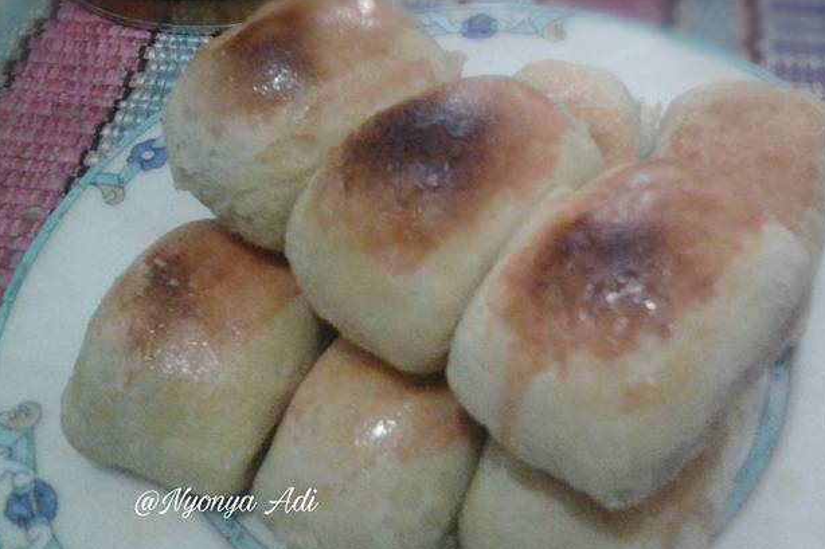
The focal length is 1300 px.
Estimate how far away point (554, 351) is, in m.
0.243
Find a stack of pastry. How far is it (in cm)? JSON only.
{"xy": [460, 302], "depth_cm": 26.1}
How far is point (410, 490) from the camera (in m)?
0.269
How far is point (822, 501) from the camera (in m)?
0.282
